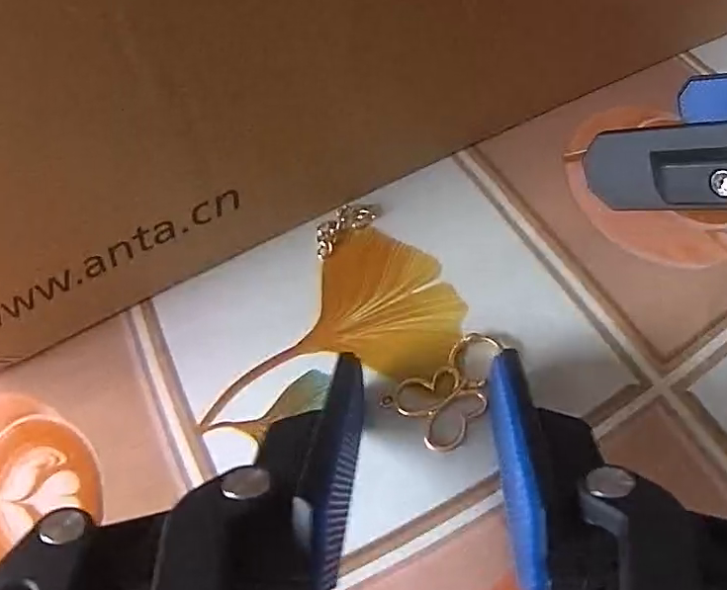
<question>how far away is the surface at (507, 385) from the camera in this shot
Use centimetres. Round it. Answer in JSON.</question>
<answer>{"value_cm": 11}</answer>
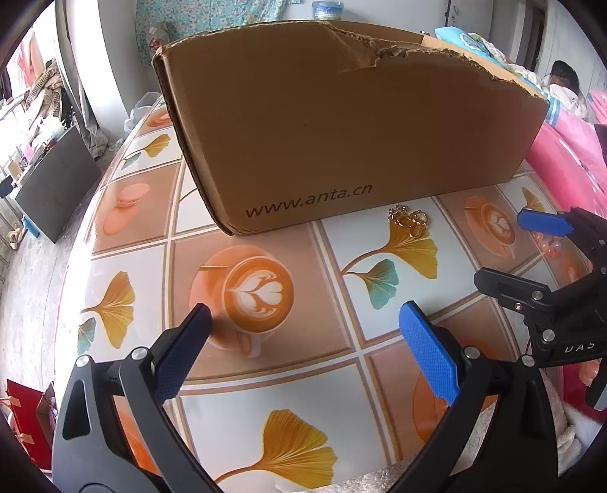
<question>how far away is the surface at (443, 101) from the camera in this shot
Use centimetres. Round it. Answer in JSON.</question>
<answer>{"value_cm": 9}</answer>
